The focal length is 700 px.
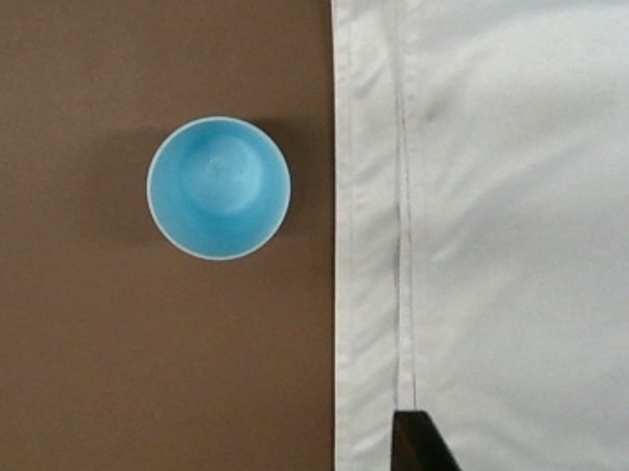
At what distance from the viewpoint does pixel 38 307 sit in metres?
0.448

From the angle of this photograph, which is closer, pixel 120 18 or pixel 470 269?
pixel 120 18

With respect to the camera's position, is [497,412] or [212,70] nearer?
[212,70]

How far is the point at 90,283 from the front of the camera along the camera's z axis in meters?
0.450

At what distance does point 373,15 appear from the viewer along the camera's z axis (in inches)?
17.08

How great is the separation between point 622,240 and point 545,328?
0.076 metres

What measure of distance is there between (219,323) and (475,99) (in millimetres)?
221

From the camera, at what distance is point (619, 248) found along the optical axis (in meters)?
0.482

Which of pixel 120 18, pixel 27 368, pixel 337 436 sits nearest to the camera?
pixel 120 18

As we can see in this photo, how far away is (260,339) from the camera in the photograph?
18.44 inches

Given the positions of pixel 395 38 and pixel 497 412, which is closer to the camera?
pixel 395 38

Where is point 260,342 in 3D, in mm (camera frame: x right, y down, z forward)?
(-37, 71, 469)

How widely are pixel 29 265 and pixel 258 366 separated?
0.166m

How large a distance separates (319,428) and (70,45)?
11.92 inches

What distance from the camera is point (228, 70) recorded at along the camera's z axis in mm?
436

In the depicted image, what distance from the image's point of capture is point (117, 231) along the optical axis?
1.464ft

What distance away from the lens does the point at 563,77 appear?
0.457m

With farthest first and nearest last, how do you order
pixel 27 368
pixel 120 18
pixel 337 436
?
pixel 337 436, pixel 27 368, pixel 120 18

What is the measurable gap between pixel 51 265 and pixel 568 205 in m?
0.342

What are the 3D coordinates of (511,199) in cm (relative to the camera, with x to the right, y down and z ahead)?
(12.7, -2.4, 46.8)

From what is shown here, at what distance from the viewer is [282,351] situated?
1.546 feet

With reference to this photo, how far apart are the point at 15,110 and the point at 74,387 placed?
189 mm

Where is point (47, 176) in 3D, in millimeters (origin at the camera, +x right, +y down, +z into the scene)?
(-174, -38, 435)
